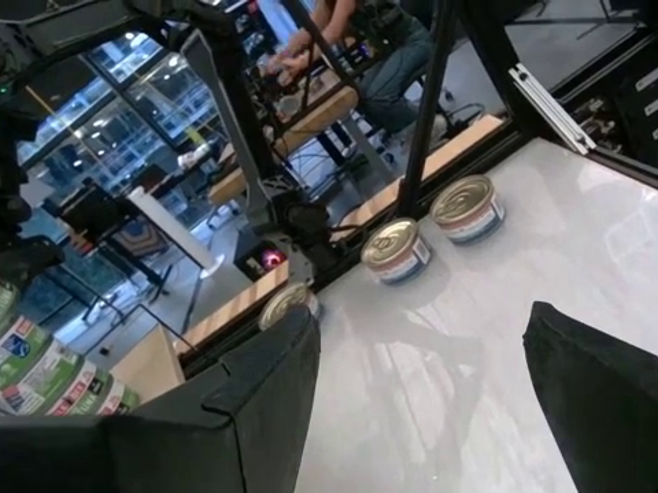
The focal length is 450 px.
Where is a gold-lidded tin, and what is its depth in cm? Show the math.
Pixel: (465, 210)
Edges: (438, 225), (495, 196)
Size in the image = √((495 - 438)² + (225 - 196)²) = 64 px
Physical size ≈ 7.6 cm
Distance from the camera = focal length · physical size / size in the image = 450 · 7.6 / 64 = 53.4 cm
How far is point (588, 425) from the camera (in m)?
0.078
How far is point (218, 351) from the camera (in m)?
0.712
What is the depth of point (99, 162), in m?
3.766
